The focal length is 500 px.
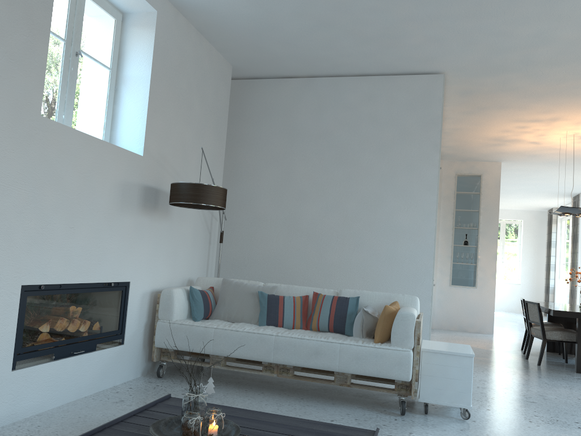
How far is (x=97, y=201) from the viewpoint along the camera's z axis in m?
3.59

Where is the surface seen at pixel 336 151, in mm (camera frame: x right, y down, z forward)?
(523, -826, 5687)

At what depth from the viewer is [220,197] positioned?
410 cm

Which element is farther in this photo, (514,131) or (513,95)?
(514,131)

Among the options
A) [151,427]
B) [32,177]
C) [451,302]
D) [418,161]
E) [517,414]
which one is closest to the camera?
[151,427]

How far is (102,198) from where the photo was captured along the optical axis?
364cm

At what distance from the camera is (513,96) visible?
6.03m

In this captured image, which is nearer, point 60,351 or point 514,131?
point 60,351

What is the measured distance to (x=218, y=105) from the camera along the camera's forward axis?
546 centimetres

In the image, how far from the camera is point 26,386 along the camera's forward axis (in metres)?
3.05

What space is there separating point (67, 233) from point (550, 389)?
4.64 metres

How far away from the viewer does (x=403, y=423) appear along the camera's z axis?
3.51 metres

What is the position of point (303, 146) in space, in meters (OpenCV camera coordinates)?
(0.15, -0.89, 5.80)

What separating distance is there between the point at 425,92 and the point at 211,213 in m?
2.67

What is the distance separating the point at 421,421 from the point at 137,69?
355 cm

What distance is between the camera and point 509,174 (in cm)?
1061

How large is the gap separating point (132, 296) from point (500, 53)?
13.4 ft

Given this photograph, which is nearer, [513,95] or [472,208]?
[513,95]

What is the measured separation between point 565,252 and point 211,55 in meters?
12.6

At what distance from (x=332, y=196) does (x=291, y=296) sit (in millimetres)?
1493

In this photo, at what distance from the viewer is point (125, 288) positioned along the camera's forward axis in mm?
3993

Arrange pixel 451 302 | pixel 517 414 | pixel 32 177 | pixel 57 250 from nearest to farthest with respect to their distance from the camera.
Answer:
pixel 32 177, pixel 57 250, pixel 517 414, pixel 451 302

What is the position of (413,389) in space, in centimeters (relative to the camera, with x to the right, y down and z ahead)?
(90, 121, 369)
